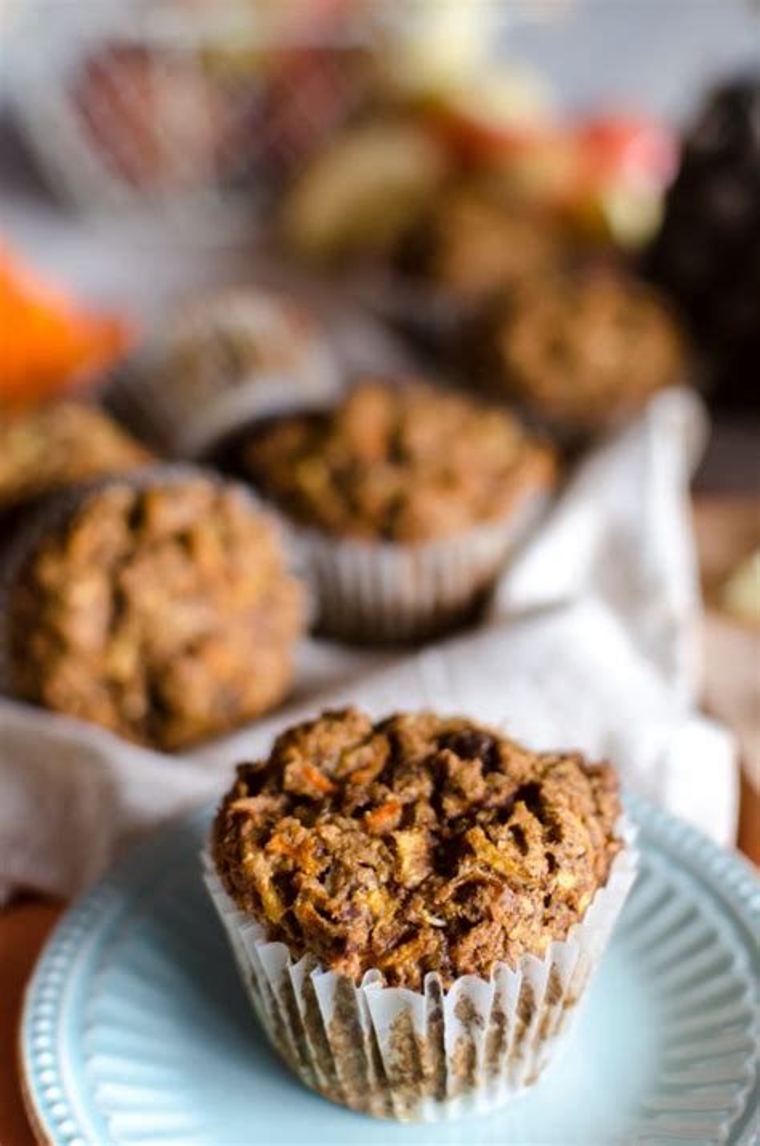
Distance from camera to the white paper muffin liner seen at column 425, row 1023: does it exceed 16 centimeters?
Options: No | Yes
Yes
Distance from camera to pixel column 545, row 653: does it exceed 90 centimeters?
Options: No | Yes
No
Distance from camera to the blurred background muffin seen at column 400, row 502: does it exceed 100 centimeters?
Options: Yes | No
No
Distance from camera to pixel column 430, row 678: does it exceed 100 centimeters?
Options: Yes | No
No
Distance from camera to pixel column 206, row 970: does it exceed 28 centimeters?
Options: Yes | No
Yes
